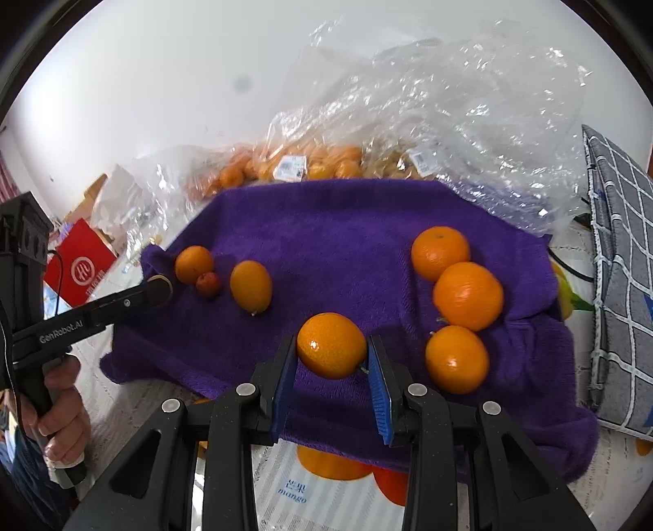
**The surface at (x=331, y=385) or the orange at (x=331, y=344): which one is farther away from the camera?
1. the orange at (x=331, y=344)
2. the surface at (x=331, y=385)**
2. the surface at (x=331, y=385)

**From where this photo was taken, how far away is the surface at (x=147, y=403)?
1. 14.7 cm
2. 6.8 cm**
1. 14.7 cm

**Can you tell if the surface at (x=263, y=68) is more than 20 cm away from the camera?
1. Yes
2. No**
1. Yes

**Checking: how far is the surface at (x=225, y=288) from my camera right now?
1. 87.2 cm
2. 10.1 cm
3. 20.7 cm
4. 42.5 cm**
3. 20.7 cm

